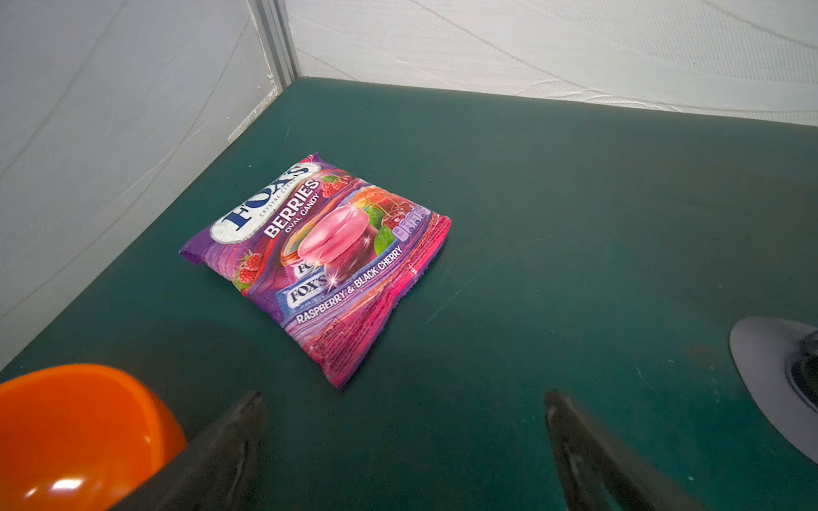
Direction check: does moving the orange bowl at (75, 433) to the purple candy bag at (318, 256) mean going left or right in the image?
right
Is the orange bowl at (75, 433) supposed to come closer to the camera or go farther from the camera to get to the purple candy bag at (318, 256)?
farther
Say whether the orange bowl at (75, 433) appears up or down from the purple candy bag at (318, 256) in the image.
down
